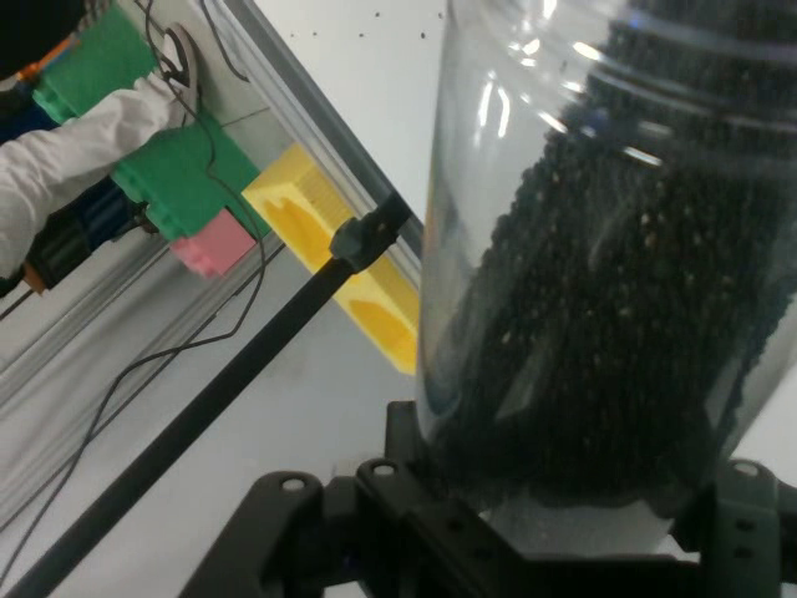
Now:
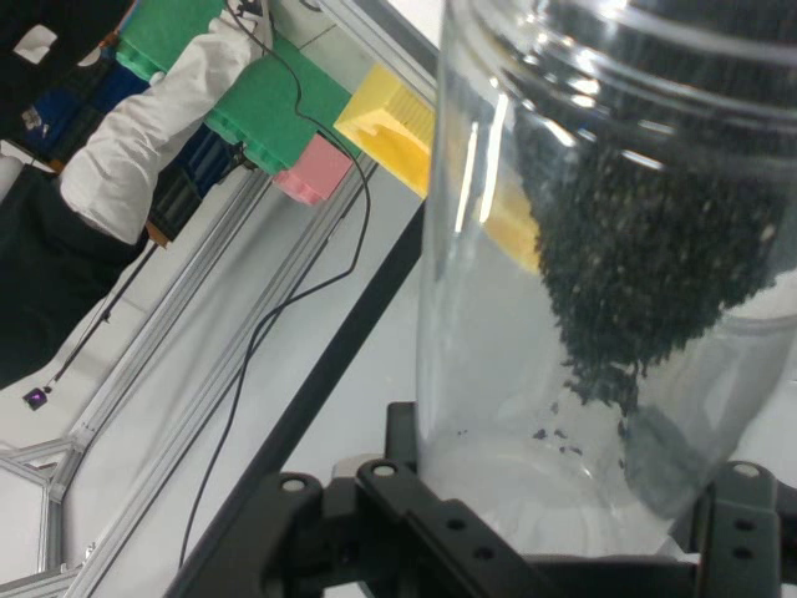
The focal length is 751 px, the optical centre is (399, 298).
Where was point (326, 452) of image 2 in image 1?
[170, 534]
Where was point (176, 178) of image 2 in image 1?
[68, 226]
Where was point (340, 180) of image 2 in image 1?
[240, 257]
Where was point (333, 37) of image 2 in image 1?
[257, 121]
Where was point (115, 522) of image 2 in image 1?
out of view
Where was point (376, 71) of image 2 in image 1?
[291, 151]
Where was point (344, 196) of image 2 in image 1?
[240, 275]
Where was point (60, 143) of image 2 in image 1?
out of view
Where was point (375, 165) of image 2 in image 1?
[277, 246]
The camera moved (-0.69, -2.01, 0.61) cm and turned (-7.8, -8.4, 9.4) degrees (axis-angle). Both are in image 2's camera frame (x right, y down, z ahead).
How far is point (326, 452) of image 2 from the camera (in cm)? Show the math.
In image 1: (170, 534)
Lens distortion: small
Without the rotation = (170, 534) rotated by (7.8, 8.4, -9.4) degrees = (322, 444)
Disparity in y = 444 - 452 = -8 px, too small to triangulate
Depth by eye ≈ 150.1 cm
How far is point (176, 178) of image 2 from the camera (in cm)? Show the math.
In image 1: (68, 226)
Lens distortion: small
Without the rotation = (68, 226) rotated by (7.8, 8.4, -9.4) degrees = (173, 173)
Disparity in y = 173 - 178 = -5 px, too small to triangulate
Depth by eye ≈ 254.5 cm
